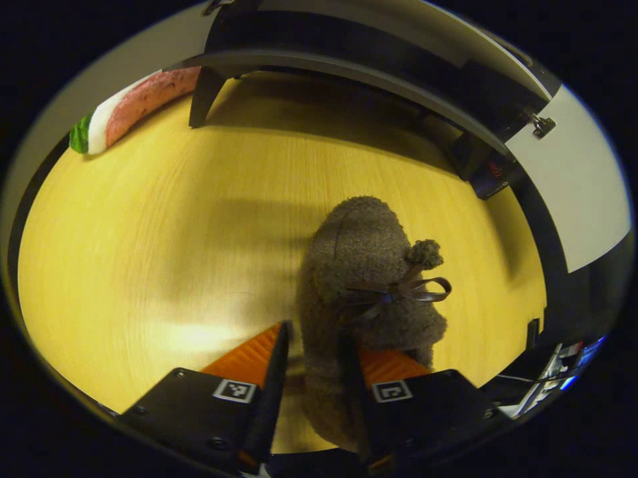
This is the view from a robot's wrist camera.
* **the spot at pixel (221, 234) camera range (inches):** 7.0
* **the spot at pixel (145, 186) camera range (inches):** 6.6
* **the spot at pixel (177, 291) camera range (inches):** 5.8
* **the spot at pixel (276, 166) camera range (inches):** 8.8
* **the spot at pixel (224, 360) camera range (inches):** 3.4
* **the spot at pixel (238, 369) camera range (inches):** 3.1
